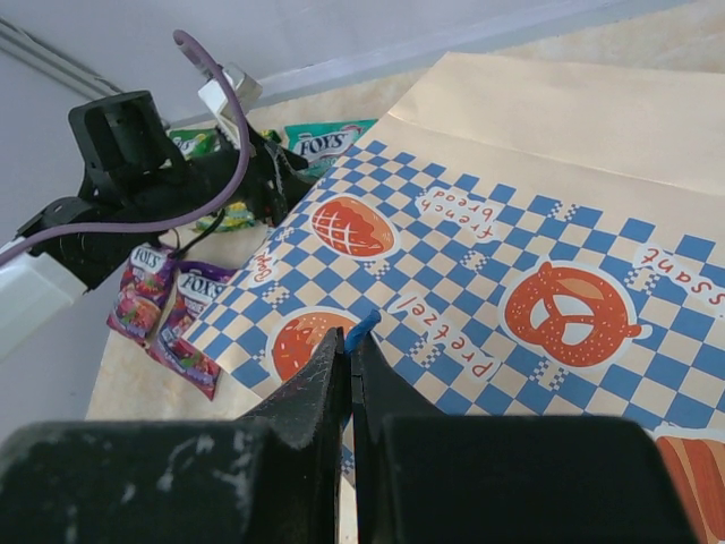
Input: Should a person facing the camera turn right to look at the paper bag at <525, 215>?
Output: no
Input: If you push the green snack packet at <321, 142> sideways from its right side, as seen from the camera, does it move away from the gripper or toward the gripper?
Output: away from the gripper
